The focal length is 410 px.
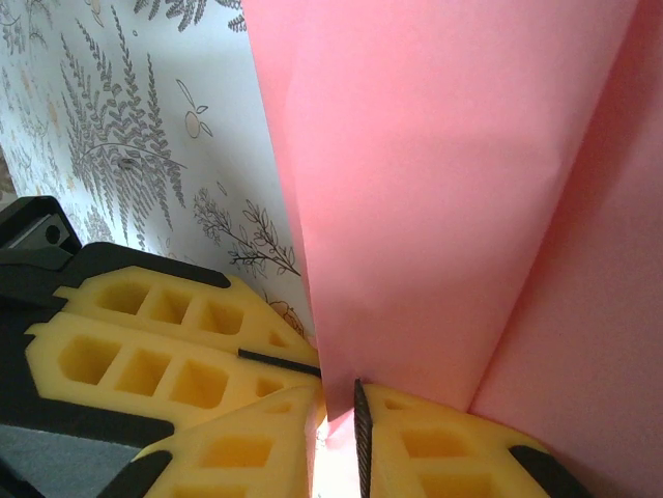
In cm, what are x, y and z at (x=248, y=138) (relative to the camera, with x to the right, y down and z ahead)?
(-2.2, -2.7, 10.1)

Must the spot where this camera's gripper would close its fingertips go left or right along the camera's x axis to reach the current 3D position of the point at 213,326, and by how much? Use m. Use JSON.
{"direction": "left", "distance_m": 0.033}

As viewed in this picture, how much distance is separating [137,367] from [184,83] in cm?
7.9

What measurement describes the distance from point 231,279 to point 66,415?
49mm

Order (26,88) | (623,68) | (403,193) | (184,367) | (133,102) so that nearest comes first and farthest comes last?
1. (623,68)
2. (403,193)
3. (184,367)
4. (133,102)
5. (26,88)

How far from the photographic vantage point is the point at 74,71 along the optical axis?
0.617ft

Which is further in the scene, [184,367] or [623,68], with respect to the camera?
[184,367]

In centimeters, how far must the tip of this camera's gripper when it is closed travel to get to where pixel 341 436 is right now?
2.0

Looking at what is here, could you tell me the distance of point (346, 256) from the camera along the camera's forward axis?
79 millimetres

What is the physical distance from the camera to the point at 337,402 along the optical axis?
95mm

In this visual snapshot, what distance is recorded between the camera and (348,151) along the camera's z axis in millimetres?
72

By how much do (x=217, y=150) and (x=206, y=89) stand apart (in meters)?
0.02

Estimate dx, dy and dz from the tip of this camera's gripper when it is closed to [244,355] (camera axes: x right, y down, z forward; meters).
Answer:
(-0.022, -0.011, 0.001)

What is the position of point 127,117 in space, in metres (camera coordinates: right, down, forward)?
(-0.080, -0.051, 0.155)

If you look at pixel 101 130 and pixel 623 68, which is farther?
pixel 101 130

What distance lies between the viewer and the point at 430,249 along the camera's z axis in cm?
6.6

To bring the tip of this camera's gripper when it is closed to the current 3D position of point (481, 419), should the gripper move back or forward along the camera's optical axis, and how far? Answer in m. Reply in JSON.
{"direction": "back", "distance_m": 0.022}

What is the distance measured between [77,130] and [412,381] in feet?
0.73

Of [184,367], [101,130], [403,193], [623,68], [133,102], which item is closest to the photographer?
[623,68]

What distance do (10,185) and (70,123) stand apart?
434 mm

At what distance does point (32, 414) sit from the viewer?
0.07 metres

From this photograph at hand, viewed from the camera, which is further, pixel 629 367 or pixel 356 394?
pixel 356 394

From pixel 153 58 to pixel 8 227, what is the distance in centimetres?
6.7

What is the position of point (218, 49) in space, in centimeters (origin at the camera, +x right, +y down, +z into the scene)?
(-2.9, -4.9, 9.9)

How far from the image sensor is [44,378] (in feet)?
0.25

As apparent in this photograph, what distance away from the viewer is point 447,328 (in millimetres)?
70

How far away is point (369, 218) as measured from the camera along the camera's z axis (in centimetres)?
7.3
